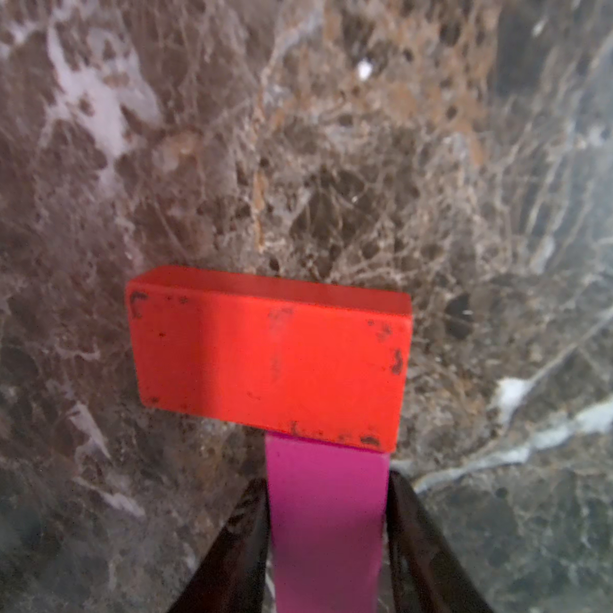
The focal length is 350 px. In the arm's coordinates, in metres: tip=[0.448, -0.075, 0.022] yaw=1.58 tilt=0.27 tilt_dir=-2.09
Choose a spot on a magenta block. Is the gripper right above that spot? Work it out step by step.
Magenta block: at (325, 529)
Spot straight below the gripper: (327, 495)
Gap right in the picture ≈ 0.002 m
Gap up in the picture ≈ 0.000 m
Picture right, in the arm's axes = (cos(yaw), sin(yaw)) = (cos(1.58), sin(1.58)) = (-0.009, 1.000)
Picture up, in the arm's axes = (-sin(yaw), cos(yaw)) = (-1.000, -0.009)
Move = gap right · picture right + gap up · picture up = 0.002 · (-0.009, 1.000) + 0.000 · (-1.000, -0.009) = (0.000, 0.002) m
Goal = tip + move = (0.448, -0.075) + (0.000, 0.002) = (0.448, -0.073) m
Distance to move = √(0.000² + 0.002²) = 0.002 m
Lined up (within 0.02 m)? 0.002 < 0.02, so yes
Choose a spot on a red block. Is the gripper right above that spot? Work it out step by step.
Red block: at (268, 353)
Spot straight below the gripper: (327, 495)
Gap right in the picture ≈ -0.010 m
Gap up in the picture ≈ 0.044 m
Picture right, in the arm's axes = (cos(yaw), sin(yaw)) = (cos(1.58), sin(1.58)) = (-0.009, 1.000)
Picture up, in the arm's axes = (-sin(yaw), cos(yaw)) = (-1.000, -0.009)
Move = gap right · picture right + gap up · picture up = -0.010 · (-0.009, 1.000) + 0.044 · (-1.000, -0.009) = (-0.044, -0.010) m
Goal = tip + move = (0.448, -0.075) + (-0.044, -0.010) = (0.404, -0.085) m
Distance to move = √((-0.044)² + (-0.010)²) = 0.045 m
Lined up (within 0.02 m)? 0.045 ≥ 0.02, so no
